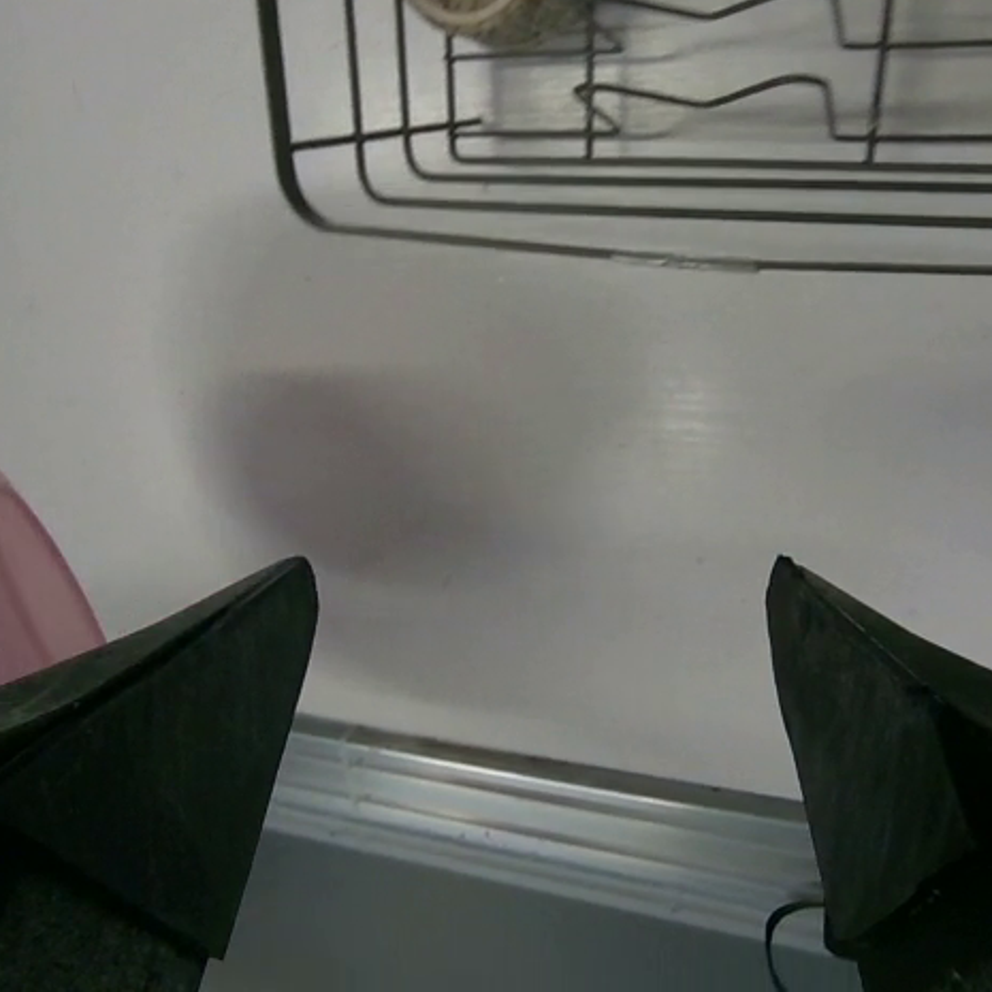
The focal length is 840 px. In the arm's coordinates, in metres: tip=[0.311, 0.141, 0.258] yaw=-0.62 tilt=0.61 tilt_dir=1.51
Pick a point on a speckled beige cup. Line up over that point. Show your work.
Speckled beige cup: pixel (504, 9)
Spot straight below the gripper: (761, 327)
Error right in the image ≈ -0.088 m
Error up in the image ≈ 0.119 m
Image right, in the arm's axes = (cos(yaw), sin(yaw)) = (cos(-0.62), sin(-0.62)) = (0.814, -0.581)
Image up, in the arm's axes = (-sin(yaw), cos(yaw)) = (0.581, 0.814)
Move = error right × image right + error up × image up = -0.088 × (0.814, -0.581) + 0.119 × (0.581, 0.814) = (-0.002, 0.148) m
New position = tip + move = (0.311, 0.141) + (-0.002, 0.148) = (0.309, 0.289) m
Length of the move = √((-0.002)² + 0.148²) = 0.148 m
Lined up to begin with (within 0.02 m)? 0.148 ≥ 0.02, so no
